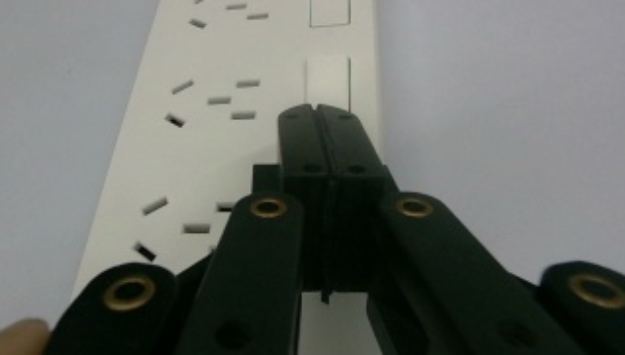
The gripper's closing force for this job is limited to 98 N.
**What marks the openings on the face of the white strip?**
The face bears groups of small rectangular slots set at differing angles.

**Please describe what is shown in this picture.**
A black gripper with closed jaws is positioned over a white power strip with slotted sockets and switches, which lies on a pale, plain surface.

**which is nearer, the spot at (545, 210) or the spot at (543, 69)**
The spot at (545, 210)

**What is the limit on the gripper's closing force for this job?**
98 N.

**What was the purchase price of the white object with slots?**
The photo cannot tell.

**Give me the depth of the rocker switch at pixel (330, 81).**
~5.4 inches

